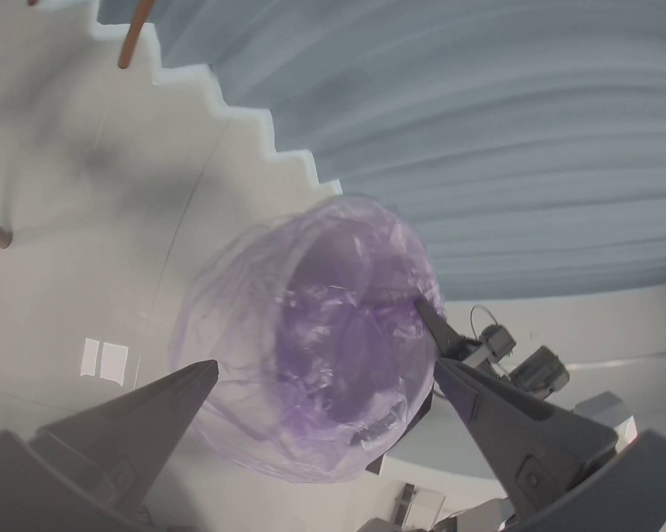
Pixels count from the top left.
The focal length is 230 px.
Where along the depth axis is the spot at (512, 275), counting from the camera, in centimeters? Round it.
It's roughly 126cm from the lens.
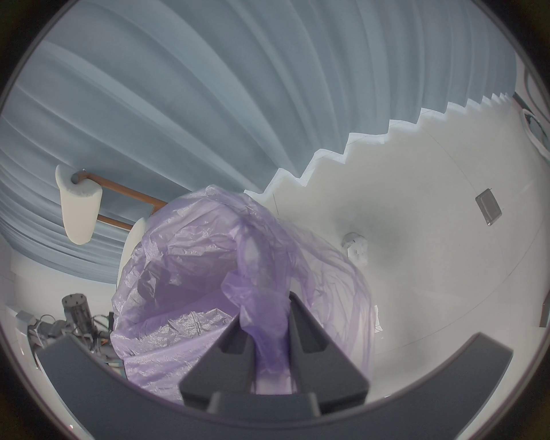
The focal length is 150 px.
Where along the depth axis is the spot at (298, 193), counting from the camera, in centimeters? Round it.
It's roughly 65cm from the lens.
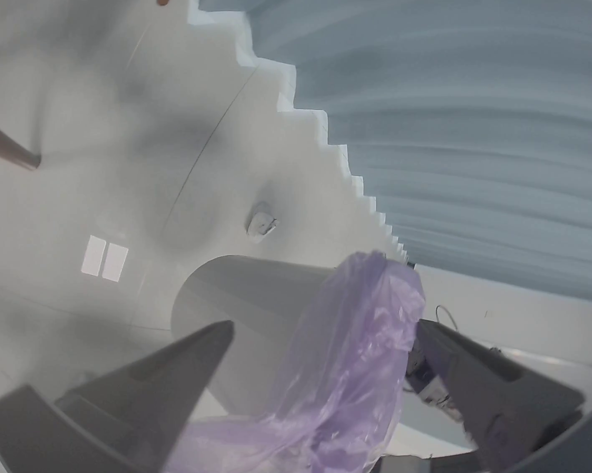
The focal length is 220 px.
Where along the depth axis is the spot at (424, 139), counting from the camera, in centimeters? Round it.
It's roughly 50cm from the lens.
